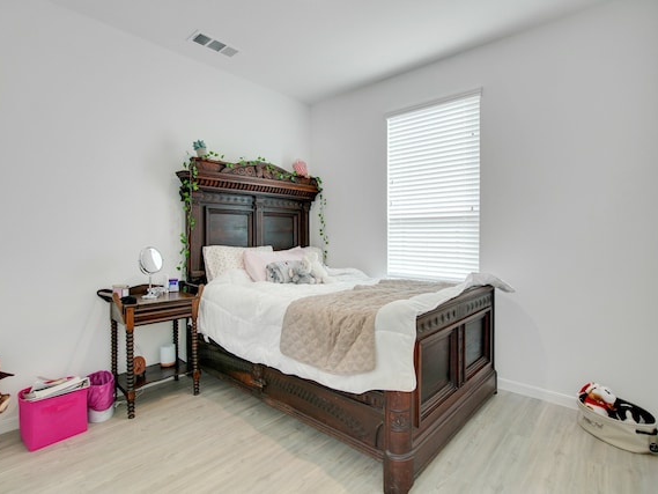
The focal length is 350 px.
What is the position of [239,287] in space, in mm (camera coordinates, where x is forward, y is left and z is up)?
(2773, 696, -317)

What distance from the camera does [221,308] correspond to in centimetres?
271

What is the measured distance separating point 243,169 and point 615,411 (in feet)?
11.4

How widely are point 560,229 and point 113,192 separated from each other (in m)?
3.44

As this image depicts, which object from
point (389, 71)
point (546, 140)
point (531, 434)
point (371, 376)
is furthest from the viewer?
point (389, 71)

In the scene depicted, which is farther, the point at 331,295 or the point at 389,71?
the point at 389,71

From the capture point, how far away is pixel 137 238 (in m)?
2.94

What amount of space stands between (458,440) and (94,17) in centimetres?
390

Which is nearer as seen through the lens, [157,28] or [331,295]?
[331,295]

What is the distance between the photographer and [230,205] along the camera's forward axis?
3511 mm

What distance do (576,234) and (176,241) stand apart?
3242 mm

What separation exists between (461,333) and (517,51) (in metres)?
2.28

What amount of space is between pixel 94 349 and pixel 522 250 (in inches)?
135

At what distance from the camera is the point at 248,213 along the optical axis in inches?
144

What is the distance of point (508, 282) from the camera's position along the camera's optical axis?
2842mm

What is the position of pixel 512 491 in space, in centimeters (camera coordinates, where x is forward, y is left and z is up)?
(170, -90, -119)

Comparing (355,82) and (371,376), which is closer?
(371,376)

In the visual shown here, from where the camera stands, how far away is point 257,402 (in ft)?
8.81

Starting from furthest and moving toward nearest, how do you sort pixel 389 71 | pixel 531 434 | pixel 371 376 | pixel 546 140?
pixel 389 71
pixel 546 140
pixel 531 434
pixel 371 376

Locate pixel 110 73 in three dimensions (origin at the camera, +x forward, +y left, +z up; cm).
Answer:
(278, 171, 136)

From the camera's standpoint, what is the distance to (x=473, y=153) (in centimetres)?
303

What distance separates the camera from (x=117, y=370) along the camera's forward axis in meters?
2.79

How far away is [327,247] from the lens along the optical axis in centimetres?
420
